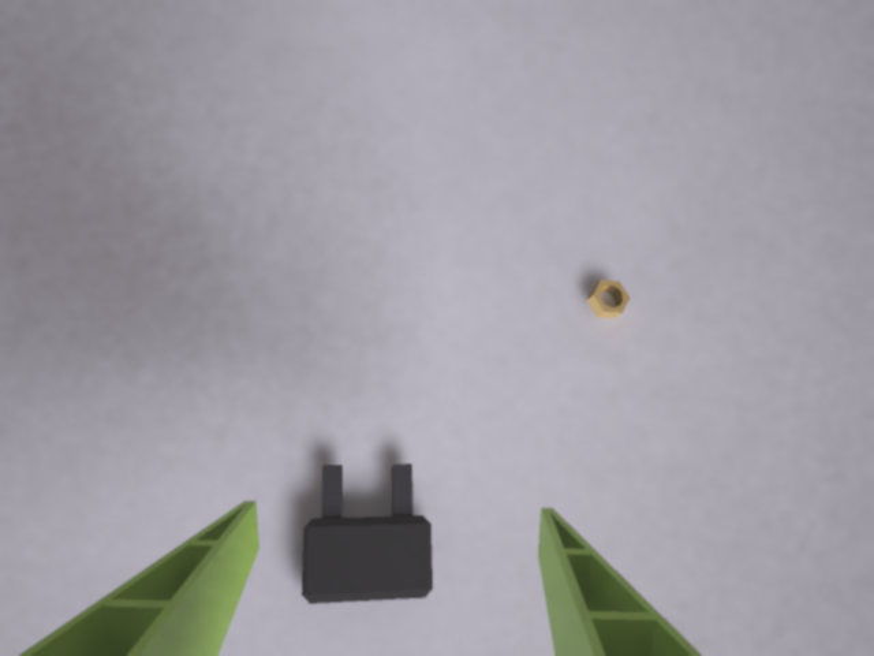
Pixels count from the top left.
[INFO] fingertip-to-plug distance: 2.0 inches
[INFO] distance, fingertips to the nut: 5.5 inches
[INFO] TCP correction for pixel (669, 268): right by 3.9 inches; up by 1.4 inches
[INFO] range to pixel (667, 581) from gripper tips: 4.7 inches
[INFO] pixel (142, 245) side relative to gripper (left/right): left
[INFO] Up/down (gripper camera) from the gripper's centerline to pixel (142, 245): up
